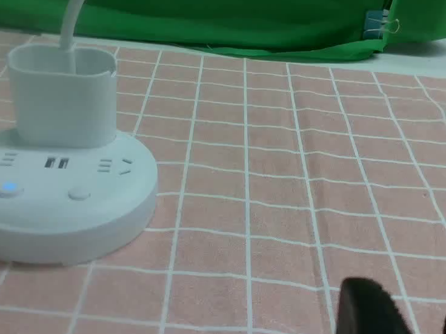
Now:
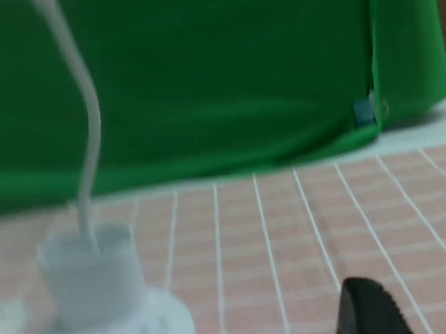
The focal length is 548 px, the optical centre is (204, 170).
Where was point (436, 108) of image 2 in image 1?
[441, 43]
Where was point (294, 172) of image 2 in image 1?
[287, 64]
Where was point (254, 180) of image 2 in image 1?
[245, 60]
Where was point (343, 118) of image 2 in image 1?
[352, 24]
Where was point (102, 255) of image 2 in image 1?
[81, 73]
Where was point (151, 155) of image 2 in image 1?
[144, 4]
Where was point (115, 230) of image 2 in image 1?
[99, 52]
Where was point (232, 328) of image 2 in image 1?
[193, 187]
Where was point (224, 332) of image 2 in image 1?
[184, 188]
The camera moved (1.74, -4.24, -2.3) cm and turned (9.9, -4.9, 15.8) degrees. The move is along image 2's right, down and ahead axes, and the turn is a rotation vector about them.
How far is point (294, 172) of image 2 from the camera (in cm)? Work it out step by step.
Same point in image 1: (287, 64)
Lens distortion: small
Without the rotation = (287, 64) rotated by (-9.9, 4.9, -15.8) degrees = (314, 133)
Disparity in y = 133 - 172 = -39 px
Pixels from centre = 133 - 170 = -37 px
Depth = (focal length · move down - pixels from centre · move ahead) / disparity = (548 · (-4.24) - (-37) · (-2.3)) / (-39) = (-2323.52 - 85.1) / (-39) = -2408.62 / (-39) = 61.8 cm
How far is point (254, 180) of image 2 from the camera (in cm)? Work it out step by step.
Same point in image 1: (245, 60)
Lens distortion: small
Without the rotation = (245, 60) rotated by (-9.9, 4.9, -15.8) degrees = (272, 141)
Disparity in y = 141 - 180 = -39 px
Pixels from centre = 141 - 170 = -29 px
Depth = (focal length · move down - pixels from centre · move ahead) / disparity = (548 · (-4.24) - (-29) · (-2.3)) / (-39) = (-2323.52 - 66.7) / (-39) = -2390.22 / (-39) = 61.3 cm
